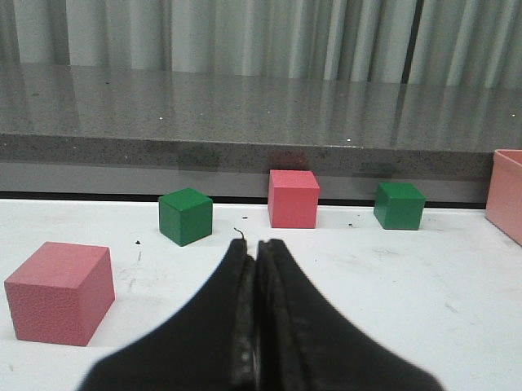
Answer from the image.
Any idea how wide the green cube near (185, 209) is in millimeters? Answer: around 64 mm
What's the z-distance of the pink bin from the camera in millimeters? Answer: around 548 mm
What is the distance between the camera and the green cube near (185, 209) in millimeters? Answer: around 465 mm
